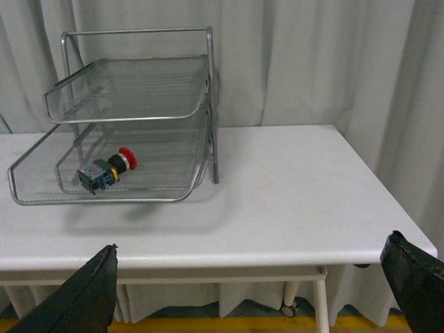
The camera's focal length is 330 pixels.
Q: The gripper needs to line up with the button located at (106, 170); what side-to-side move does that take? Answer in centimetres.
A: Something like 15.2 centimetres to the left.
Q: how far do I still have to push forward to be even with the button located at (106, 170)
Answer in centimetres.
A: About 31.1 centimetres along the axis.
